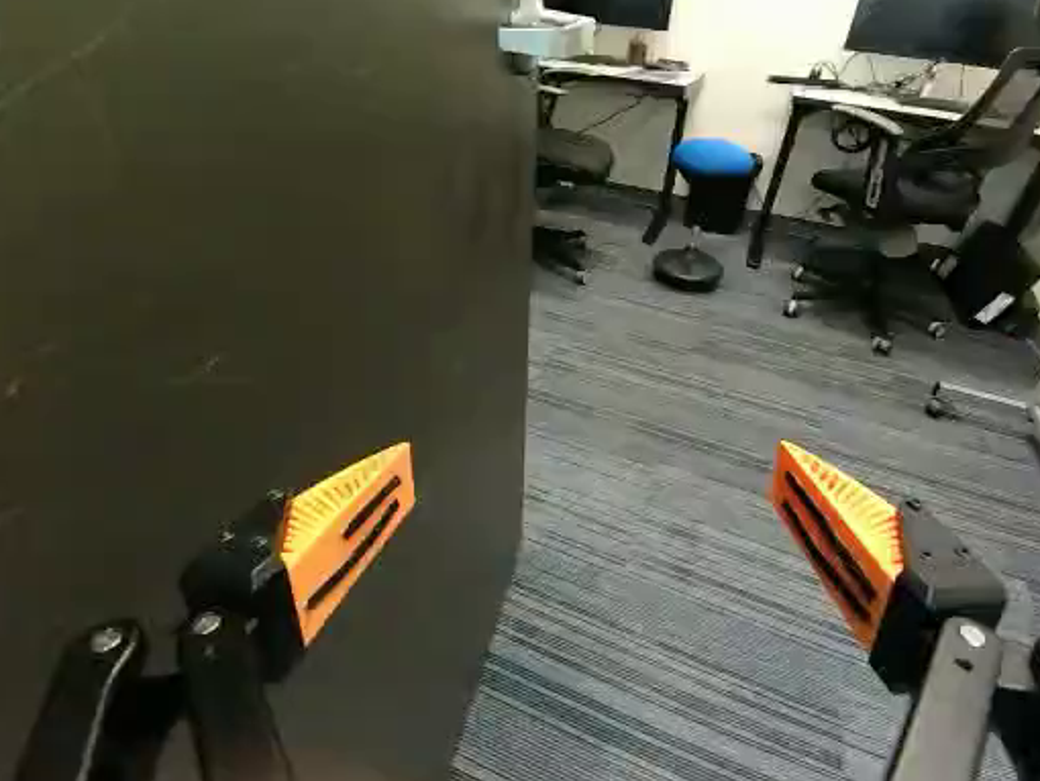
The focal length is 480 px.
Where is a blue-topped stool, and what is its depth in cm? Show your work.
Location: (716, 170)
Opposite edges: (672, 287), (723, 138)
Apparent size = sqrt((723 - 672)^2 + (287 - 138)^2) = 157 px
Actual size: about 62.6 cm
Distance = focal length * actual size / apparent size = 480 * 62.6 / 157 = 191.4 cm
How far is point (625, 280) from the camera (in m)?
2.198
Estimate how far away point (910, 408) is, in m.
1.615
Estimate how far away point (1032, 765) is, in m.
0.093
